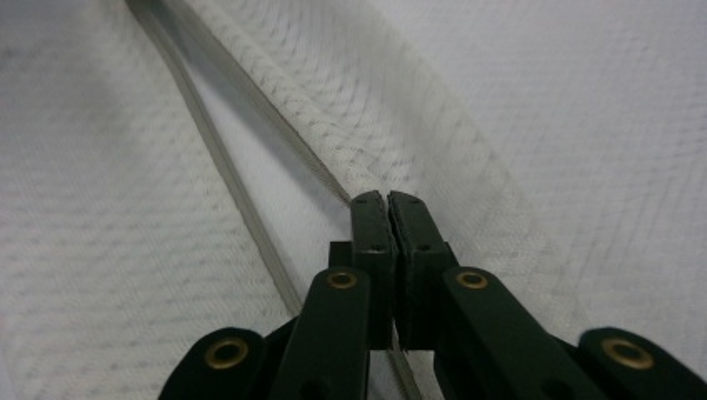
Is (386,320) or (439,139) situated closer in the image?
(386,320)

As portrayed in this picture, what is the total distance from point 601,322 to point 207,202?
141 mm

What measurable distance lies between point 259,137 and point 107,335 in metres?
0.078

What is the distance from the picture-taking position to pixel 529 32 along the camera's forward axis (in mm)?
169

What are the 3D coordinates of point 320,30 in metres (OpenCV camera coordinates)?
(-0.014, -0.072, 0.154)

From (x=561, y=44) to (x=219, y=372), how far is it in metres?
0.191

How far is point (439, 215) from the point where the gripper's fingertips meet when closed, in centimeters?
1.8

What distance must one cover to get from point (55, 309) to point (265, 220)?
69 millimetres

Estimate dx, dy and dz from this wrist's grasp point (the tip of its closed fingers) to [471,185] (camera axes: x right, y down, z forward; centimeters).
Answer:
(2.8, -1.1, 0.2)

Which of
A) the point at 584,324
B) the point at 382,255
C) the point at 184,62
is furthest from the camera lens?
the point at 184,62

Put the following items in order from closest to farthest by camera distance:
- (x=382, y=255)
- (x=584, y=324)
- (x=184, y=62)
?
(x=382, y=255)
(x=584, y=324)
(x=184, y=62)

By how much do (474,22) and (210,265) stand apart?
0.156 m

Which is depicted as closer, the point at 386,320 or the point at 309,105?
the point at 386,320

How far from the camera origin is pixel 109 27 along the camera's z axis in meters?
0.156

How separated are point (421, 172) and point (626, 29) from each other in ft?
0.472

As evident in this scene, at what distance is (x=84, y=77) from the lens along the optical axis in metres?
0.146

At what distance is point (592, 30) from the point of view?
0.172 meters

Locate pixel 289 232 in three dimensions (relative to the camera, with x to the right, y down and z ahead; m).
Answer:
(-0.022, 0.011, 0.124)

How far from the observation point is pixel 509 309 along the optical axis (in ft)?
0.201

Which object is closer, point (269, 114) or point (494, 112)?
point (269, 114)

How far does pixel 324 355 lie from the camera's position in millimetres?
51

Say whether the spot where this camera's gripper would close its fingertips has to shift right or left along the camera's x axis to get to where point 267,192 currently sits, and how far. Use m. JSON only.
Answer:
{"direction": "left", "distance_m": 0.039}

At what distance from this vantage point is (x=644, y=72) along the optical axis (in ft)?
0.537

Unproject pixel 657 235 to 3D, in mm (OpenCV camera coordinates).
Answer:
(114, 14, 134)

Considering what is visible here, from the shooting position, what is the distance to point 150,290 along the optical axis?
11.6 cm

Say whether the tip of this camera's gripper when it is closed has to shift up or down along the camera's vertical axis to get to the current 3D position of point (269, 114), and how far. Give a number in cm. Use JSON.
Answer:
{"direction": "up", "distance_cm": 3.6}

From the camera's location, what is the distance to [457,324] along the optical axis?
0.205 feet
